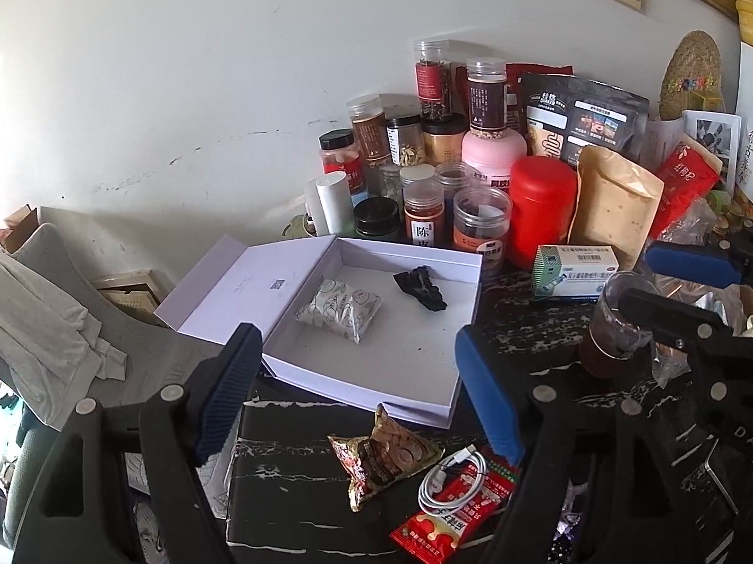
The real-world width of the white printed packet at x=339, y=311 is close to 3.2 inches.
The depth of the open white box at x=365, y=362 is 15.5 inches.
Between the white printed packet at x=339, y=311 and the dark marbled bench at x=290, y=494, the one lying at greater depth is the white printed packet.
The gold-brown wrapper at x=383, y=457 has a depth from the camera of 10.2 inches.
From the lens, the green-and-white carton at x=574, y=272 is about 14.7 inches away.
